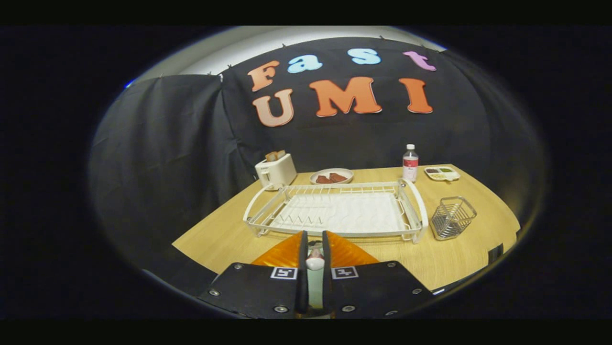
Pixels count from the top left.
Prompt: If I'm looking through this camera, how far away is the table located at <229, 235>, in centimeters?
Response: Approx. 43.0 centimeters

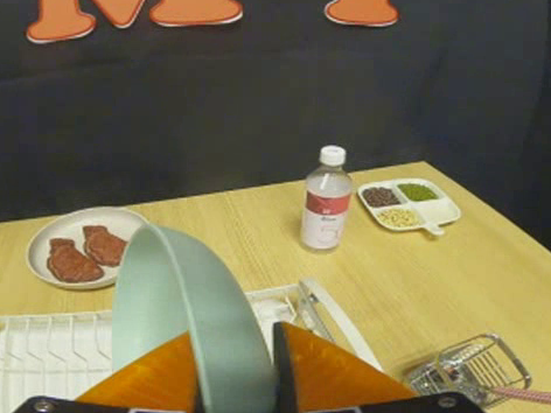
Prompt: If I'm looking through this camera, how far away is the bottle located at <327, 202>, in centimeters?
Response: Approx. 47.3 centimeters

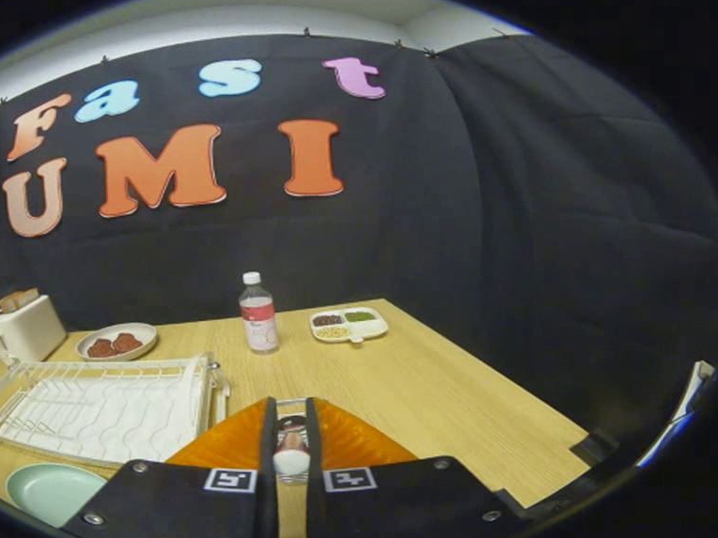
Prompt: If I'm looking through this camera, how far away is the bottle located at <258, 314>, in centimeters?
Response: Approx. 51.4 centimeters

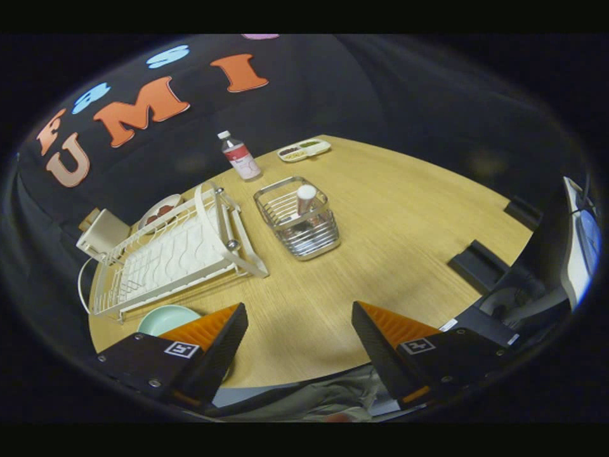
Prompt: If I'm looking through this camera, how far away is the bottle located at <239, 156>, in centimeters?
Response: Approx. 46.4 centimeters

